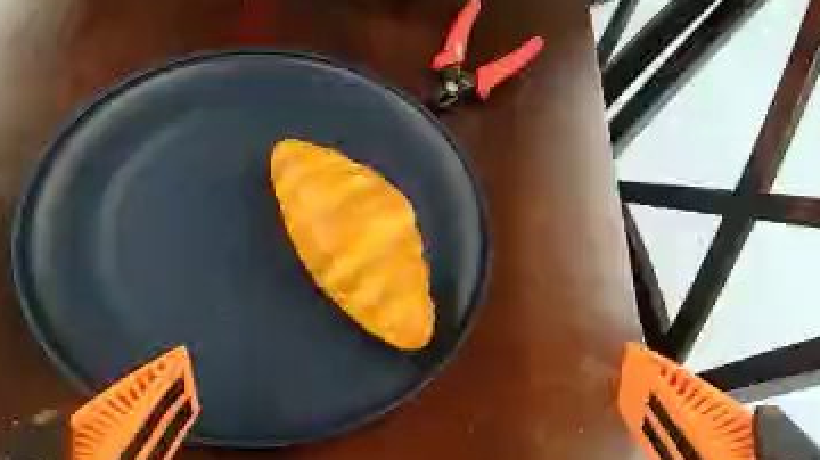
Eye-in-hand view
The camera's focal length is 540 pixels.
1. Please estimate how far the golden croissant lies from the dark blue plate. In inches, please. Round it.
5 in
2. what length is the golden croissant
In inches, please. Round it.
5 in
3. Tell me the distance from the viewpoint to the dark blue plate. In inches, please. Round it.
12 in
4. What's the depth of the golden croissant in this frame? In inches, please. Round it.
11 in
